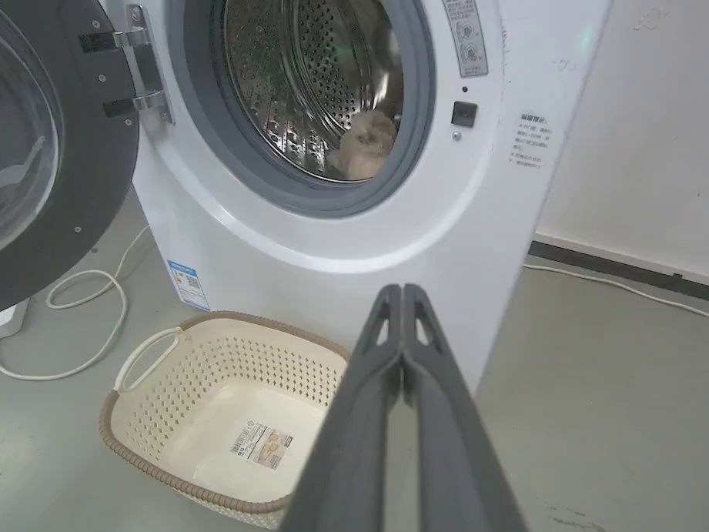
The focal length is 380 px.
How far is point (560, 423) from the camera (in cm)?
64.5
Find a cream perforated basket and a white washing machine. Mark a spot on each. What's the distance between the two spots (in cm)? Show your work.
Cream perforated basket: pixel (212, 422), depth ~ 60.5 cm
White washing machine: pixel (307, 210), depth ~ 52.2 cm
Gap in the image plane ~ 37.2 cm
Depth gap = 60.5 - 52.2 = 8.3 cm
Total distance = sqrt(gap in the image plane**2 + depth gap**2) = sqrt(37.2**2 + 8.3**2) = 38.1 cm
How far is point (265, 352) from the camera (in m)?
0.62
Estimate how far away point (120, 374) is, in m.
0.48
